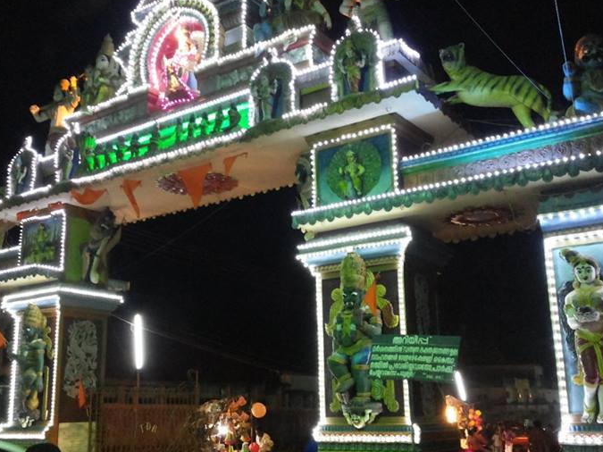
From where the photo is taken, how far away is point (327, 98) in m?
9.92

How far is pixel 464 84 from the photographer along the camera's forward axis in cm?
926

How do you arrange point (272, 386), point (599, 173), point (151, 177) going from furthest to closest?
1. point (272, 386)
2. point (151, 177)
3. point (599, 173)

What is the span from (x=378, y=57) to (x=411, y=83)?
810 mm

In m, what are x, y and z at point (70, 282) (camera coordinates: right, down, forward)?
(-4.38, 1.07, 12.95)

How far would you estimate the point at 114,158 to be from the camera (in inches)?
474

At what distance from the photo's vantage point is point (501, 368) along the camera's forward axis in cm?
4368

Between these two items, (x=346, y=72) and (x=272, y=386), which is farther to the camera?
(x=272, y=386)

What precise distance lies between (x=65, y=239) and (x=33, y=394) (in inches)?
114

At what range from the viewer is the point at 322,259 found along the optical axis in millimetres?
9602

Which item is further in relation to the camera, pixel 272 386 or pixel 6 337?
pixel 272 386

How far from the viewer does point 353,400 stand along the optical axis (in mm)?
8814

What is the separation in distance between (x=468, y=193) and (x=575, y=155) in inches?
51.2

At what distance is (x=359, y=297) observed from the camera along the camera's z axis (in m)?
8.96

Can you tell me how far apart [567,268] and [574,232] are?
426mm

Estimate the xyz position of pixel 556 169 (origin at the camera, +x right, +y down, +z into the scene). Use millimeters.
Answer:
(2925, -652, 7932)

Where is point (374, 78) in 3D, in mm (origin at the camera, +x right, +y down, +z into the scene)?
(992, -2002, 9329)

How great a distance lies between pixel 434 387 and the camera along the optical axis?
30.7ft

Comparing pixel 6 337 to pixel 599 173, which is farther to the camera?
pixel 6 337

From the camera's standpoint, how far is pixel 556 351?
26.0ft

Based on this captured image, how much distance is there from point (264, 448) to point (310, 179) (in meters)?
9.52

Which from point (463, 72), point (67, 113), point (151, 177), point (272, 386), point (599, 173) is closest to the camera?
point (599, 173)

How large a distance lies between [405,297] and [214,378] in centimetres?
1994
